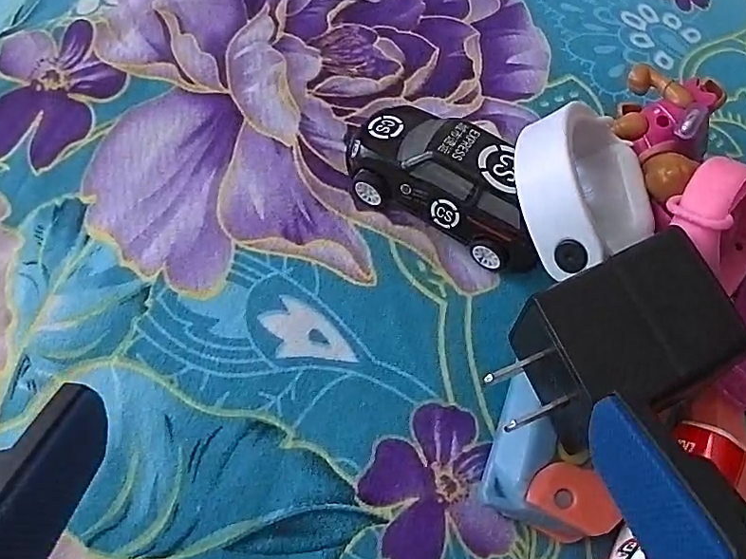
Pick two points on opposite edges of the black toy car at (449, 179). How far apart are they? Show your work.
Actual size ≈ 3.4 cm
Endpoints: (428, 224), (477, 125)
Size in the image = √((477 - 428)² + (224 - 125)²) = 110 px
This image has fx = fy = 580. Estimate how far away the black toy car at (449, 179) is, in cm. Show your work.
Distance = focal length · actual size / size in the image = 580 · 3.4 / 110 = 17.9 cm
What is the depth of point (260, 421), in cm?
15.2
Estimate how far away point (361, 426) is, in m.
0.15
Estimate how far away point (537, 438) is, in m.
0.14
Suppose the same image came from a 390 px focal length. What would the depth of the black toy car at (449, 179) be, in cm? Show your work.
Distance = focal length · actual size / size in the image = 390 · 3.4 / 110 = 12.1 cm
